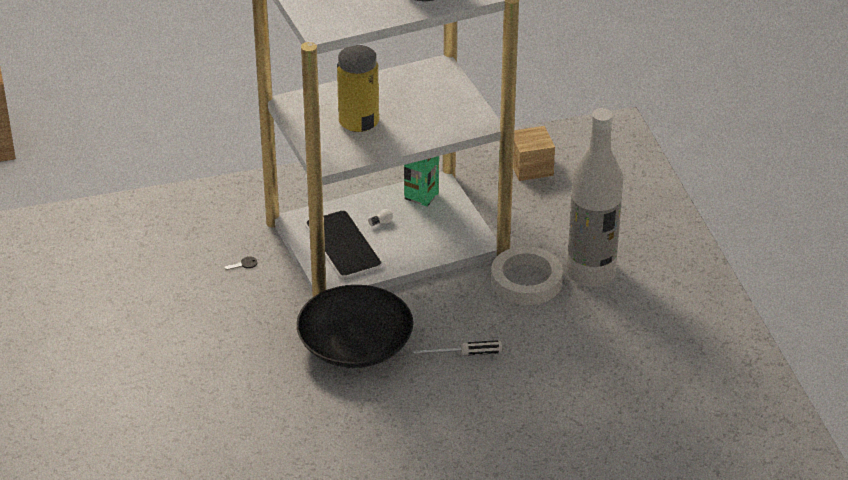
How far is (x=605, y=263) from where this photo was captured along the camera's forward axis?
10.200 feet

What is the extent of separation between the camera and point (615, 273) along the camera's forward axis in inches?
124.18

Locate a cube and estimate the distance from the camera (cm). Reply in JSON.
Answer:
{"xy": [533, 153], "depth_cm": 330.4}

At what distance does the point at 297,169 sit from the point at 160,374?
20.38 inches

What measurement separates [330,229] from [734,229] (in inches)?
58.21

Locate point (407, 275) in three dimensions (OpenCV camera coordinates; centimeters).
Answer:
(-2.5, 5.5, 313.2)

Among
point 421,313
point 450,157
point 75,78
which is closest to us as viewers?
point 421,313

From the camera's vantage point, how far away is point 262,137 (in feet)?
10.271

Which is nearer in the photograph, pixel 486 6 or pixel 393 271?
pixel 486 6

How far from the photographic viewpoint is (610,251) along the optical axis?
122.03 inches

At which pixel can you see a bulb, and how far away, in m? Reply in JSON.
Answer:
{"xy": [381, 218], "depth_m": 3.209}

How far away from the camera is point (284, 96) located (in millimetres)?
3094

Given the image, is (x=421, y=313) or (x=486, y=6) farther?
(x=421, y=313)

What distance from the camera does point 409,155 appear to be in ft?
9.793

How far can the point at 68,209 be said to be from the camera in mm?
3277

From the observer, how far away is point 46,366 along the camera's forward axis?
2.998m

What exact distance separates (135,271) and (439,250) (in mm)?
472

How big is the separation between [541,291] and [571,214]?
0.411 feet

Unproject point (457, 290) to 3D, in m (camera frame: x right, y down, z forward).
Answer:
(0.051, 0.077, 3.127)
